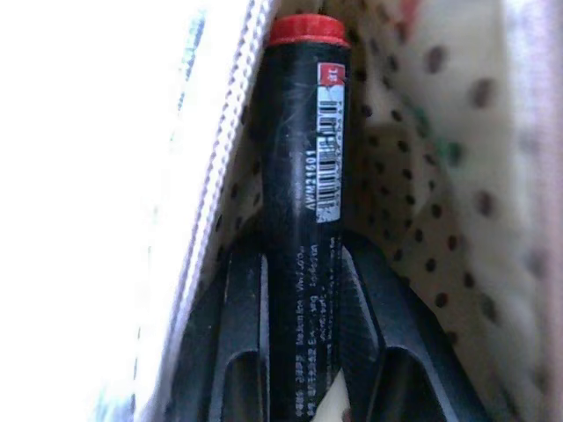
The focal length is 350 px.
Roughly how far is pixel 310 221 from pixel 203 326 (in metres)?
0.030

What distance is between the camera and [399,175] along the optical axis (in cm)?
10.0

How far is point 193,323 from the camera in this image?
65 mm

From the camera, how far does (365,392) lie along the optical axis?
66mm

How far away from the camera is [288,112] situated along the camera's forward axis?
0.231 feet

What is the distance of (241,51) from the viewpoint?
6.4 centimetres

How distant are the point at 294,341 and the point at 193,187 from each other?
4.2 cm

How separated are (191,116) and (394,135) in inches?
2.24

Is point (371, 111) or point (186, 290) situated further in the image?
point (371, 111)

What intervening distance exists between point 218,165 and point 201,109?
0.036 feet

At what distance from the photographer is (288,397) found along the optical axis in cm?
8.3

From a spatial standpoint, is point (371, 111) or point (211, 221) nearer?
point (211, 221)

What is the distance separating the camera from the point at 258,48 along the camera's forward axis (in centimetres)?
6.8

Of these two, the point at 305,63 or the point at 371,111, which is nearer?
the point at 305,63

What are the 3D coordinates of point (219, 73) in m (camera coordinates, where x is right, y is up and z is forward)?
(-0.011, 0.026, 0.065)

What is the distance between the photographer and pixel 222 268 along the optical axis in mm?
74

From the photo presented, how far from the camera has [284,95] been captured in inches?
2.74

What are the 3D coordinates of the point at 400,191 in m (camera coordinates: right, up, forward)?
(0.035, 0.006, 0.099)

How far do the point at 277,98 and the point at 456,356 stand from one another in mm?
60

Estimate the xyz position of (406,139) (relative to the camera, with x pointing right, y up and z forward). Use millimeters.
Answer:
(34, 19, 92)
